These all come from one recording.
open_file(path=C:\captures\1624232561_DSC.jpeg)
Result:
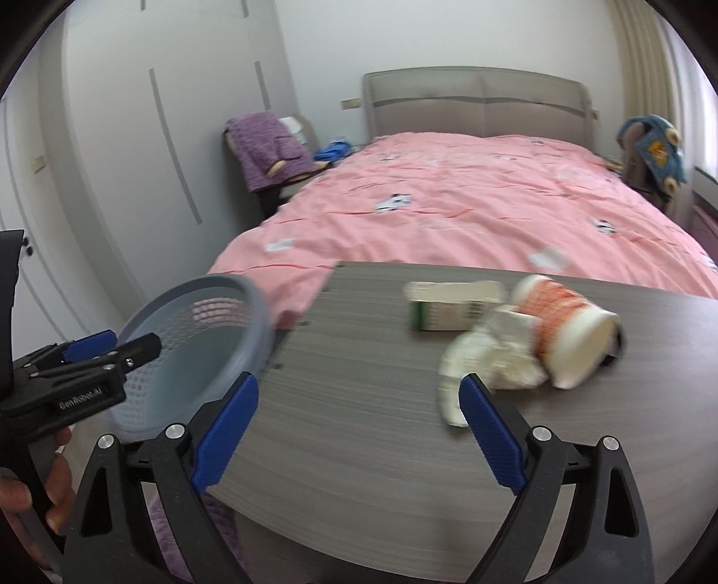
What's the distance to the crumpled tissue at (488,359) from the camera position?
Roughly 179 millimetres

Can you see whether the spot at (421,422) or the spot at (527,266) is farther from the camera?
The spot at (527,266)

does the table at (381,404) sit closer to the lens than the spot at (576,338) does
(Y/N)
N

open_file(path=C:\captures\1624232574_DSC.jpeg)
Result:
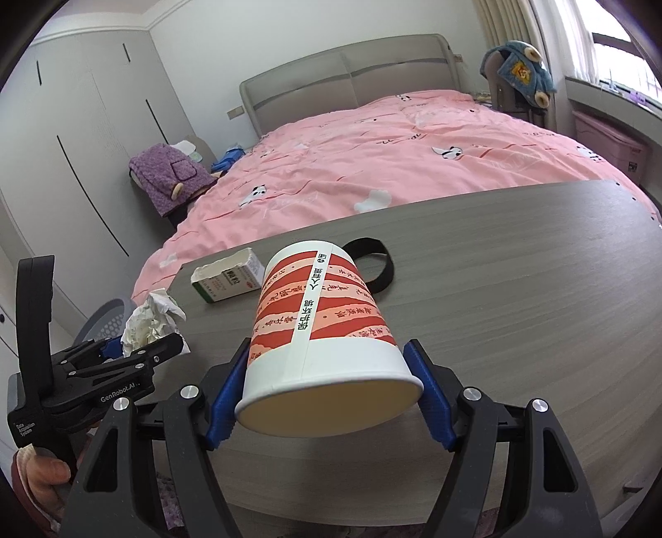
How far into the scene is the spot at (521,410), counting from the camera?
Roughly 64 millimetres

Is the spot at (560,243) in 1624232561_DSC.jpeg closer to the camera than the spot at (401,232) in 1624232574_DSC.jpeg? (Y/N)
N

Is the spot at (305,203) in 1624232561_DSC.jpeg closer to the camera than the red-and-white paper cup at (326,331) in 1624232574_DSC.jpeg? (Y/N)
N

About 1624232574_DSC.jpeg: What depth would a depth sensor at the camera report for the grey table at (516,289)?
Roughly 167 millimetres

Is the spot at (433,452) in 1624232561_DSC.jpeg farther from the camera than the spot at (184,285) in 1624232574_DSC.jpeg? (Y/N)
N

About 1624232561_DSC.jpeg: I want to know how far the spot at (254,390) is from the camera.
Roughly 102 millimetres

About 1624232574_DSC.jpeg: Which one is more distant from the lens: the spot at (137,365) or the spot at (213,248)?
The spot at (213,248)

